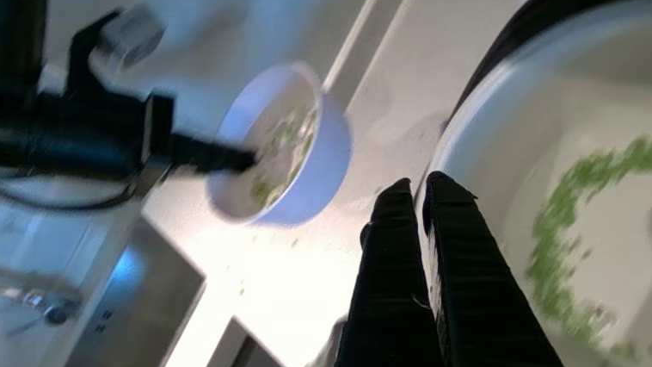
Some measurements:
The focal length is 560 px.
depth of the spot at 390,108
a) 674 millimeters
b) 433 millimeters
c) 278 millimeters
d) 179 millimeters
a) 674 millimeters
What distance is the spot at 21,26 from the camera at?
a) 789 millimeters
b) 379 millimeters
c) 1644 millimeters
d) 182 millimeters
b) 379 millimeters
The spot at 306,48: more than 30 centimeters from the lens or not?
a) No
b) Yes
b) Yes
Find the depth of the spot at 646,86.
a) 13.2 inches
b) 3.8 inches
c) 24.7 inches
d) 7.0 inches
a) 13.2 inches
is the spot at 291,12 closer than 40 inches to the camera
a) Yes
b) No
a) Yes
